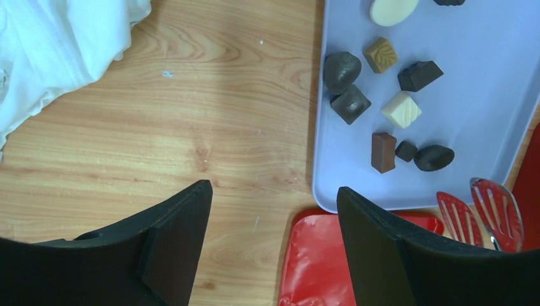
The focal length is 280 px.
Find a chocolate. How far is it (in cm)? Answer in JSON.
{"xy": [422, 72], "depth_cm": 22.7}
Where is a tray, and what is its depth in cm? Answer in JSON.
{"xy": [479, 36], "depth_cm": 24.5}
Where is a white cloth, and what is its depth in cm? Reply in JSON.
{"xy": [64, 36], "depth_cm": 16.4}
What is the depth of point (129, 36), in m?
0.175
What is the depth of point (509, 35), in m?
0.248
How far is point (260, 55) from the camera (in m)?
0.232
